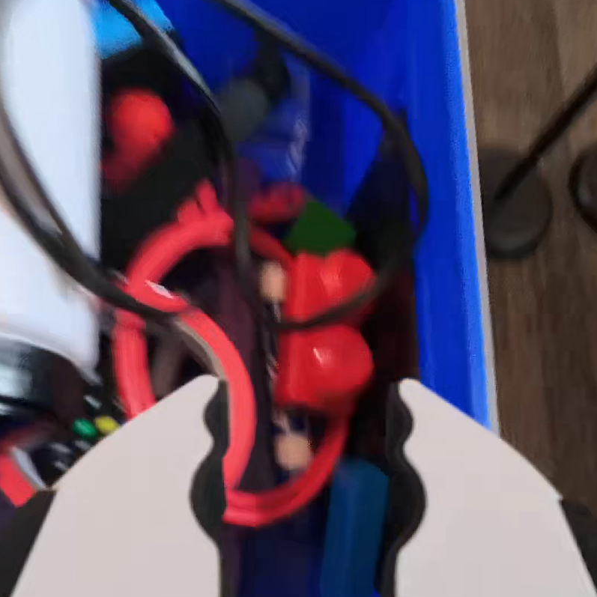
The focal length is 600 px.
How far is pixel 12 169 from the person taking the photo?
0.554 ft

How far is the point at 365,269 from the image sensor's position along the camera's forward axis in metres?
0.250

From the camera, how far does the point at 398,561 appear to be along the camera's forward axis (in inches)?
3.02

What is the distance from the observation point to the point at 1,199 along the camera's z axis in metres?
0.167

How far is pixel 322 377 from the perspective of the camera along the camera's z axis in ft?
0.786

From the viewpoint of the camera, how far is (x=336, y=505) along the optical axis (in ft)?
0.769

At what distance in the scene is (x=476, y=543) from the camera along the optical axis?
80 mm
